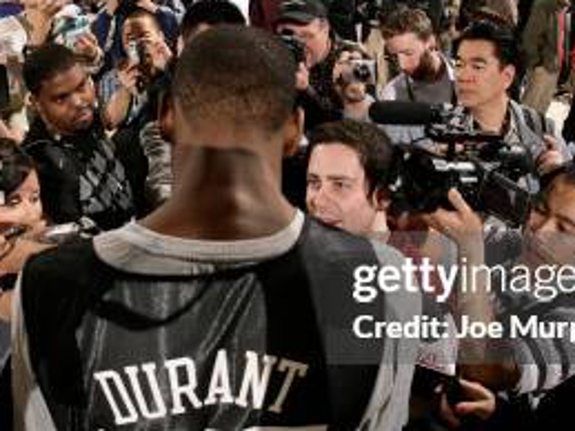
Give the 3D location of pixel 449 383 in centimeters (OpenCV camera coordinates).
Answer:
(38, 39, 204)

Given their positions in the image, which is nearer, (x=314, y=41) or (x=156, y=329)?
(x=156, y=329)

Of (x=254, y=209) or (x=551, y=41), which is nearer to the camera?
(x=254, y=209)

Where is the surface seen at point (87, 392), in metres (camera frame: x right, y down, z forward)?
(-0.34, 0.29, 1.38)

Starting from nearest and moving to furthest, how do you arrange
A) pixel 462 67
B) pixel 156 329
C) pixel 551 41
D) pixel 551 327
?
1. pixel 156 329
2. pixel 551 327
3. pixel 462 67
4. pixel 551 41

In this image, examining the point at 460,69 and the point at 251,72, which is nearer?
the point at 251,72

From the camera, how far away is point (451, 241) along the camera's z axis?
2228 mm

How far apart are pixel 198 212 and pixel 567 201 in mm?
1488

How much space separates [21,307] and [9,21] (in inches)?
226

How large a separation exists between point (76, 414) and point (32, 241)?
28.1 inches

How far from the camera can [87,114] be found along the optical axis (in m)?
3.10

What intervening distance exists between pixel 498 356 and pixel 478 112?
1.61 metres

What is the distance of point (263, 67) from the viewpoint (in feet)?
4.58

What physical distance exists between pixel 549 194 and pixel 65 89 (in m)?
1.73

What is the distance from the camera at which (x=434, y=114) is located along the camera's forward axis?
2.65 metres

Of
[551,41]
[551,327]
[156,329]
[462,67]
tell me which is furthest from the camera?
[551,41]

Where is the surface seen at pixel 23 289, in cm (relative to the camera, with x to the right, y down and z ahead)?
(-45, 13, 137)

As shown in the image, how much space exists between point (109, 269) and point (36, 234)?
0.79 metres

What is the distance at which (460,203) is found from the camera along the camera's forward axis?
7.17ft

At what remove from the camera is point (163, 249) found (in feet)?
4.33

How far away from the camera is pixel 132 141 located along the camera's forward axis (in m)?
3.36

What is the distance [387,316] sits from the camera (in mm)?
1484

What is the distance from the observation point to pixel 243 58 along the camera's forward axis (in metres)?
1.39
